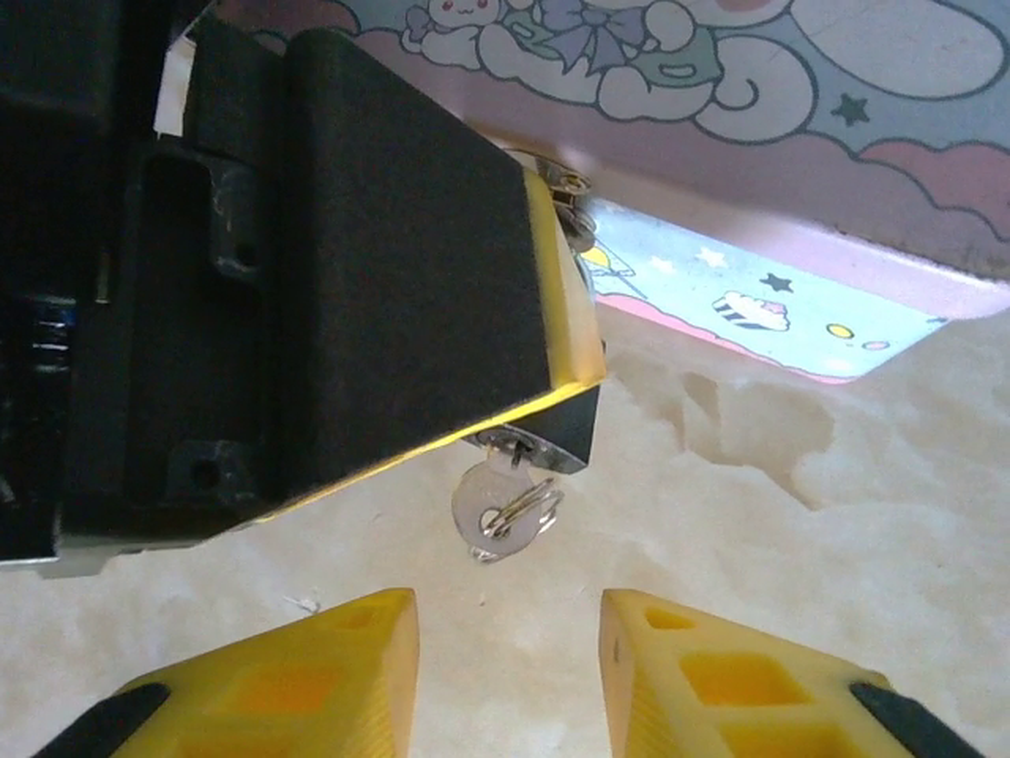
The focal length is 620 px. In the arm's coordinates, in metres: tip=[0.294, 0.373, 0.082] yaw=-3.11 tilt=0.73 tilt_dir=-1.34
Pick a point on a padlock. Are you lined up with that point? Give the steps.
Padlock: at (535, 449)
Where the gripper would land if lowered vertically: (556, 592)
Error right in the picture ≈ 0.002 m
Error up in the picture ≈ 0.029 m
Picture right, in the arm's axes = (cos(yaw), sin(yaw)) = (cos(-3.11), sin(-3.11)) = (-1.000, -0.032)
Picture up, in the arm's axes = (-sin(yaw), cos(yaw)) = (0.032, -1.000)
Move = error right × picture right + error up × picture up = 0.002 × (-1.000, -0.032) + 0.029 × (0.032, -1.000) = (-0.001, -0.029) m
New position = tip + move = (0.294, 0.373) + (-0.001, -0.029) = (0.293, 0.344) m
Distance to move = √((-0.001)² + (-0.029)²) = 0.029 m
Lined up (within 0.02 m)? 0.029 ≥ 0.02, so no
